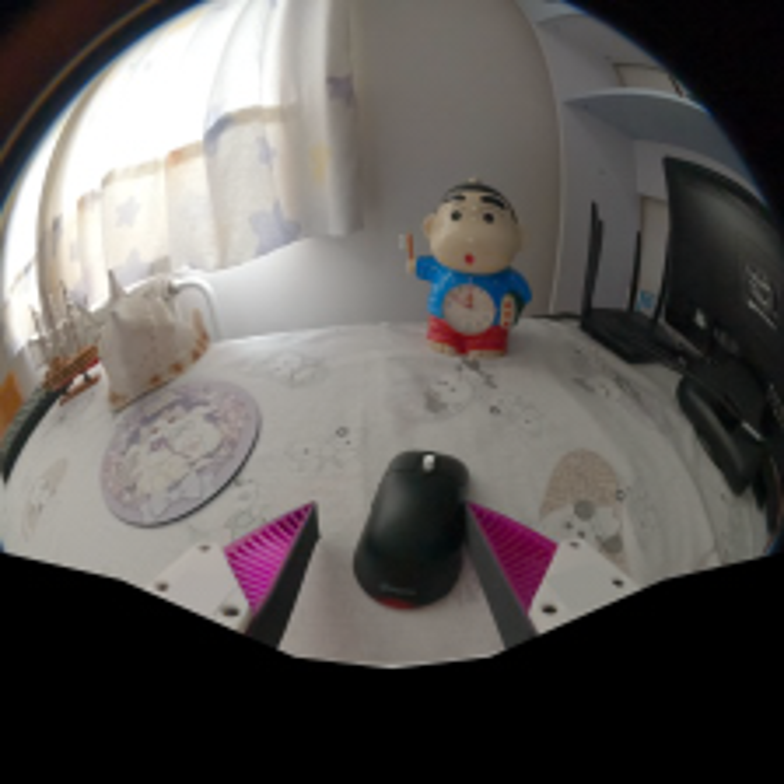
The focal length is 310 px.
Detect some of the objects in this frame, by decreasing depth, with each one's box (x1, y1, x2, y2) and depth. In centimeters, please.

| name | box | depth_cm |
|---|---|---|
| cartoon boy figurine clock | [406, 178, 532, 357] | 29.1 |
| round purple mouse pad | [102, 382, 259, 525] | 25.5 |

